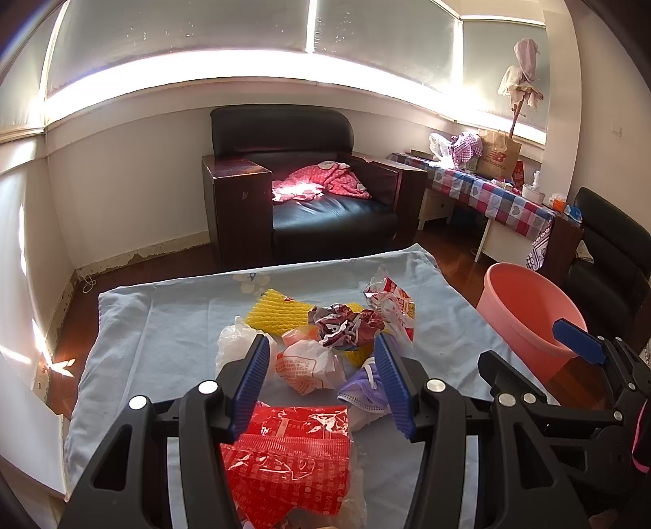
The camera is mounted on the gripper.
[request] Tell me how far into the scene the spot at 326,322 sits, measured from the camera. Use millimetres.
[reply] 230 millimetres
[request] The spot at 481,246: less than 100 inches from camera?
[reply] Yes
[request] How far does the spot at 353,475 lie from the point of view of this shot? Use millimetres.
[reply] 130 millimetres
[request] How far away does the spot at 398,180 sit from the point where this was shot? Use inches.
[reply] 38.6 inches
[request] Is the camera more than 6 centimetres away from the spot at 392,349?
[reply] Yes
